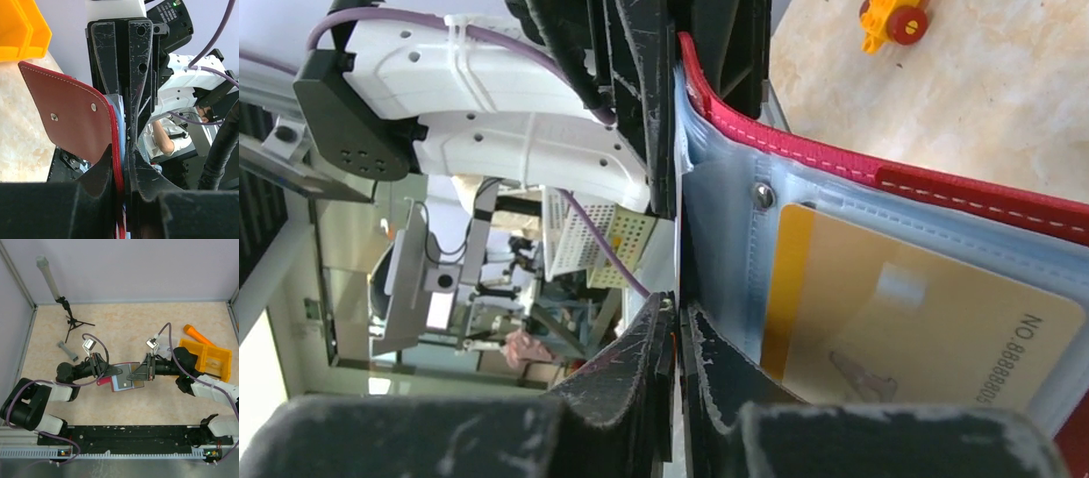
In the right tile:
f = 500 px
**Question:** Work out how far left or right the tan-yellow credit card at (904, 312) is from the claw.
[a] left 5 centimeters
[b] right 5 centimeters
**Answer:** [b]

